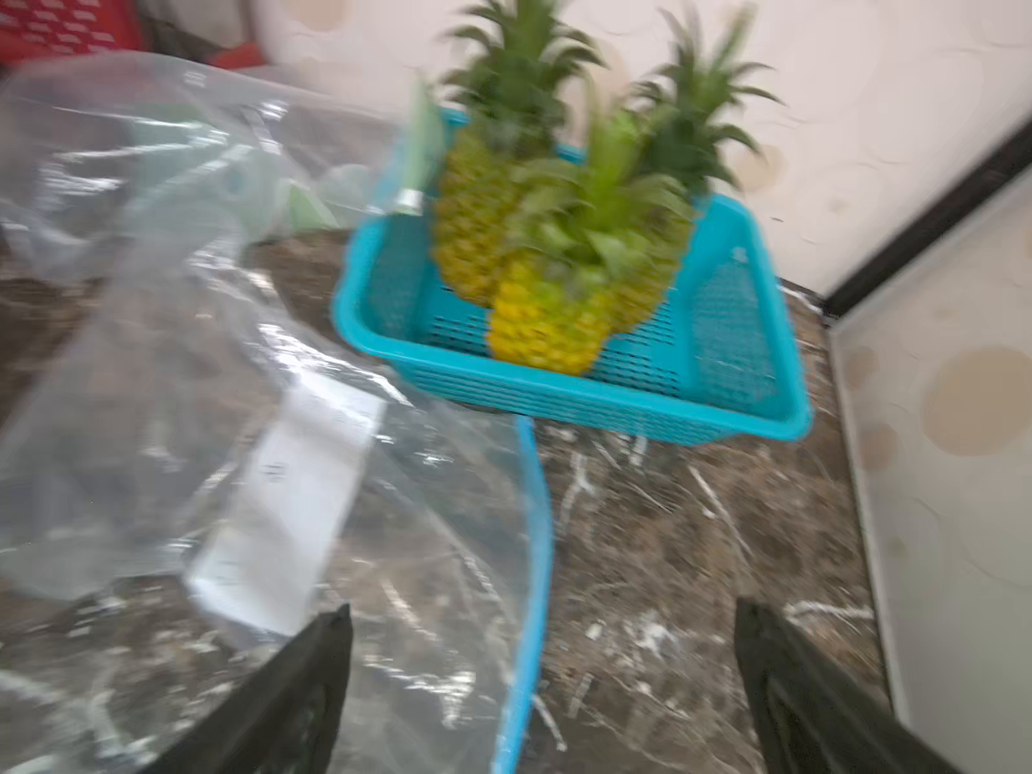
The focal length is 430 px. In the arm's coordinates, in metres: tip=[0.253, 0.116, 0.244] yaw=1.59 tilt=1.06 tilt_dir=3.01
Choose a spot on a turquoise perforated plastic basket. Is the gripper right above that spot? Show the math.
Turquoise perforated plastic basket: at (696, 380)
Where the gripper would land: (453, 668)
Offset right in the image ≈ 0.220 m
Offset up in the image ≈ 0.241 m
Image right, in the arm's axes = (cos(yaw), sin(yaw)) = (cos(1.59), sin(1.59)) = (-0.019, 1.000)
Image up, in the arm's axes = (-sin(yaw), cos(yaw)) = (-1.000, -0.019)
Move = offset right × image right + offset up × image up = 0.220 × (-0.019, 1.000) + 0.241 × (-1.000, -0.019) = (-0.245, 0.215) m
Target = tip + move = (0.253, 0.116) + (-0.245, 0.215) = (0.008, 0.331) m
Length of the move = √((-0.245)² + 0.215²) = 0.326 m
Lined up (within 0.02 m)? 0.326 ≥ 0.02, so no
